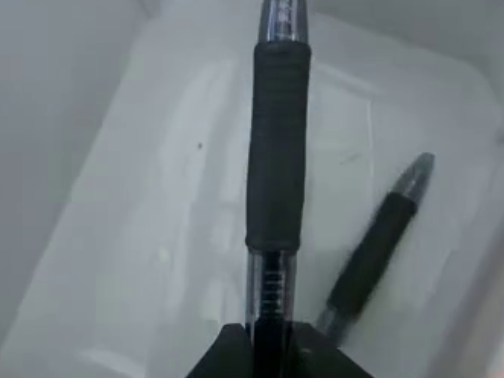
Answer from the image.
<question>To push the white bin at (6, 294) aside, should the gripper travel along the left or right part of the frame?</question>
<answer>left</answer>
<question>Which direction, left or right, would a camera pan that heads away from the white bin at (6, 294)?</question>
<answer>right</answer>
